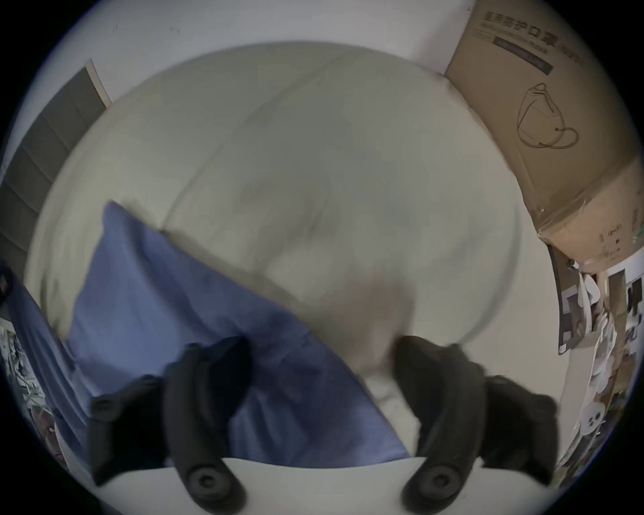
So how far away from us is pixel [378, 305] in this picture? The camera is 96mm from pixel [378, 305].
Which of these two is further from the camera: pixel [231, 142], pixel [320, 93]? The more distant is pixel [320, 93].
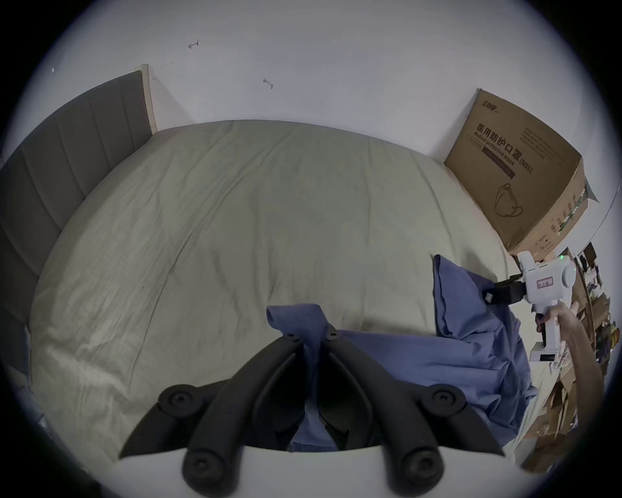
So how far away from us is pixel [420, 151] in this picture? The camera is 730mm from pixel [420, 151].
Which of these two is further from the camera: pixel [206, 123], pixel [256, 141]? The more distant is pixel [206, 123].
